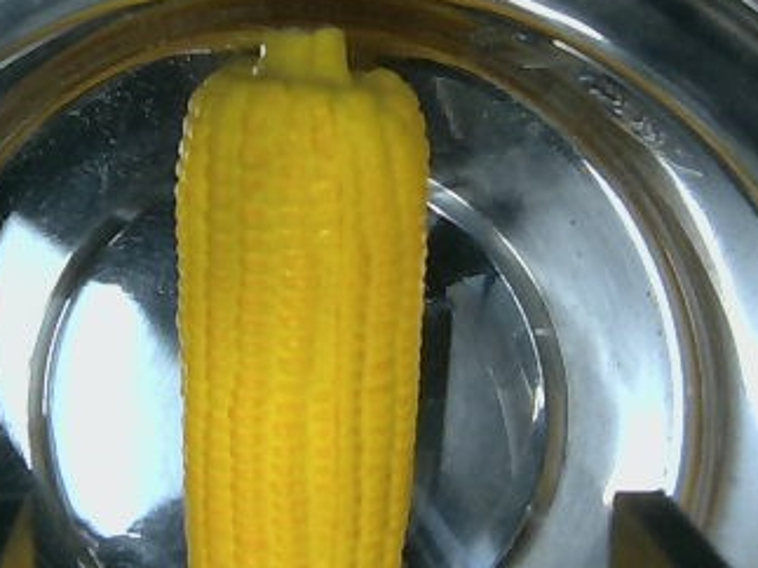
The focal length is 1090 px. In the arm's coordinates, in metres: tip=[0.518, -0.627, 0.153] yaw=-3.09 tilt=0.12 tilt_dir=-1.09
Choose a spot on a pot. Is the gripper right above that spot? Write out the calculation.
Pot: pixel (702, 294)
Spot straight below the gripper: (309, 421)
Error right in the picture ≈ 0.083 m
Error up in the picture ≈ 0.022 m
Picture right, in the arm's axes = (cos(yaw), sin(yaw)) = (cos(-3.09), sin(-3.09)) = (-0.999, -0.052)
Picture up, in the arm's axes = (-sin(yaw), cos(yaw)) = (0.052, -0.999)
Move = error right × picture right + error up × picture up = 0.083 × (-0.999, -0.052) + 0.022 × (0.052, -0.999) = (-0.082, -0.026) m
Target = tip + move = (0.518, -0.627) + (-0.082, -0.026) = (0.436, -0.653) m
Length of the move = √((-0.082)² + (-0.026)²) = 0.086 m
Lined up (within 0.02 m)? 0.086 ≥ 0.02, so no
